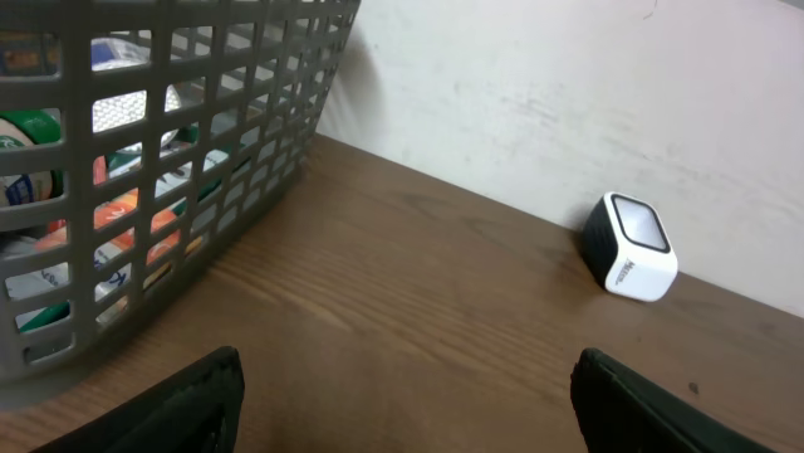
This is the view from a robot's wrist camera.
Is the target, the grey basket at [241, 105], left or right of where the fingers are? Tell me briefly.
Left!
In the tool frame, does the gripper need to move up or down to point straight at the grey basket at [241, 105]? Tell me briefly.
Move the gripper up.
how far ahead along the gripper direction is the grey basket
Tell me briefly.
That'd be 18.7 centimetres.
